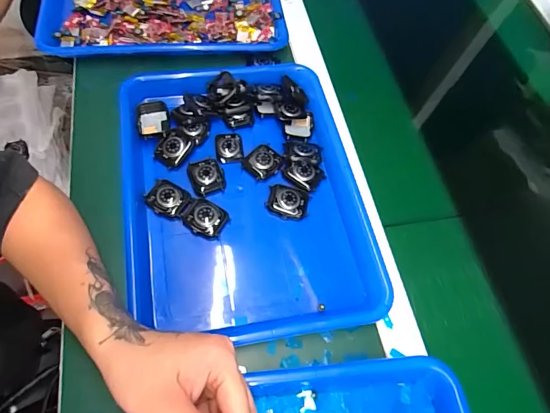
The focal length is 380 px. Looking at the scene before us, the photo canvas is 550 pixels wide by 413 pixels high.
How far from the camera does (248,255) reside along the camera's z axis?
40.4 centimetres

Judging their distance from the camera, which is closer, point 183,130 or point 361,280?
point 361,280

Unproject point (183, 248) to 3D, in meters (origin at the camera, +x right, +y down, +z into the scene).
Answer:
(-0.096, 0.044, 0.395)

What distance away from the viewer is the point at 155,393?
0.23 m

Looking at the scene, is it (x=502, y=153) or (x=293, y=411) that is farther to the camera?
(x=502, y=153)

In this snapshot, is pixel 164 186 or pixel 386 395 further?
pixel 164 186

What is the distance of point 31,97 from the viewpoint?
27.45 inches

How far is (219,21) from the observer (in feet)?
1.77

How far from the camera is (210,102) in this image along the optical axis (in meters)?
0.46

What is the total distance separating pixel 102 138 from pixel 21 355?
29.8cm

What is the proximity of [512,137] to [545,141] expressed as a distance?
51 millimetres

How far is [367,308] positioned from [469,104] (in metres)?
0.60

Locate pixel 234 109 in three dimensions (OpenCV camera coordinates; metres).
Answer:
(-0.050, -0.118, 0.464)

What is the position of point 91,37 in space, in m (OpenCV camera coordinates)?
(-0.247, -0.227, 0.494)

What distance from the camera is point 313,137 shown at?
18.42 inches

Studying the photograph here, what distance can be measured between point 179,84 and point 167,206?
171 millimetres

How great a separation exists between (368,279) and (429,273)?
0.258 ft

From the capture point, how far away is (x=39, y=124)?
26.74 inches

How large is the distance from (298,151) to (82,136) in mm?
320

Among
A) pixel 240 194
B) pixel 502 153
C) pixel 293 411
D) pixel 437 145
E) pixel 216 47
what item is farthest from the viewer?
pixel 437 145

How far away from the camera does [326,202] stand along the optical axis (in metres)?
0.43

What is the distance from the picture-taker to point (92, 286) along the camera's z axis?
28.4 centimetres

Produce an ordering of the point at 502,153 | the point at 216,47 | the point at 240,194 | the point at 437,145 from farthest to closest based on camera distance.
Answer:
the point at 437,145
the point at 502,153
the point at 216,47
the point at 240,194
